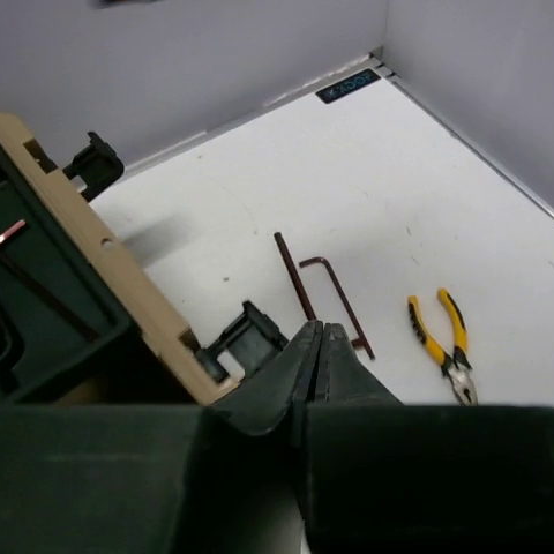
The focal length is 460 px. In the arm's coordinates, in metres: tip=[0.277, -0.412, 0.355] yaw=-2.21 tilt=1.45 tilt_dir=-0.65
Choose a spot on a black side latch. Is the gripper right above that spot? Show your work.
Black side latch: pixel (96, 164)
Going straight down, the gripper lands at: (318, 485)
Error right in the picture ≈ -0.228 m
Error up in the picture ≈ 0.269 m
Picture right, in the arm's axes = (cos(yaw), sin(yaw)) = (cos(-2.21), sin(-2.21)) = (-0.597, -0.803)
Picture up, in the arm's axes = (-sin(yaw), cos(yaw)) = (0.803, -0.597)
Move = error right × picture right + error up × picture up = -0.228 × (-0.597, -0.803) + 0.269 × (0.803, -0.597) = (0.352, 0.022) m
Goal = tip + move = (0.277, -0.412) + (0.352, 0.022) = (0.629, -0.390) m
Length of the move = √(0.352² + 0.022²) = 0.353 m
Lined up (within 0.02 m)? 0.353 ≥ 0.02, so no
